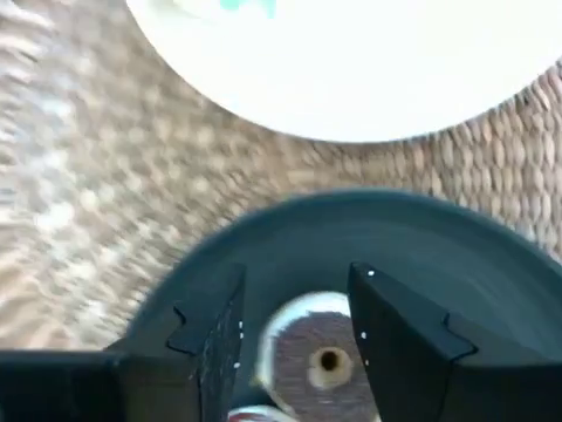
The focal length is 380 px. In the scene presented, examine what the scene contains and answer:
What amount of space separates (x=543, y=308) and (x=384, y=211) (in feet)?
0.236

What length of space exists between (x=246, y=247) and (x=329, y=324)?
1.79 inches

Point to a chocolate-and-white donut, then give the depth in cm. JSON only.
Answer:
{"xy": [319, 351], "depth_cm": 14.1}

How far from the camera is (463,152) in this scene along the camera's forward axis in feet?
0.548

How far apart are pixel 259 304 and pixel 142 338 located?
0.096 m

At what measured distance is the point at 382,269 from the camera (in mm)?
156

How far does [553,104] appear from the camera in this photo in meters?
0.167

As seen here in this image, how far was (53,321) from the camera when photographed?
6.61 inches

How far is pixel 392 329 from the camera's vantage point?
0.080m

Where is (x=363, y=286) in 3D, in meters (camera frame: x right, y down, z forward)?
(0.020, 0.018, 0.094)

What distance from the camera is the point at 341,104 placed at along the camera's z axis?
0.151m

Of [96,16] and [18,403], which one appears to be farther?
[96,16]

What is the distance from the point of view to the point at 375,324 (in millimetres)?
88

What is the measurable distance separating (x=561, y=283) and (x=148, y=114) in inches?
7.34

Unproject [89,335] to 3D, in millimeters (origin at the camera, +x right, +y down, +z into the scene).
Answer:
(-87, 57, 167)

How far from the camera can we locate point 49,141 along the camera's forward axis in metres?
0.172

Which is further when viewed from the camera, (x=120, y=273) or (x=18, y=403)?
(x=120, y=273)

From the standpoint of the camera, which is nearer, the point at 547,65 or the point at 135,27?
the point at 547,65
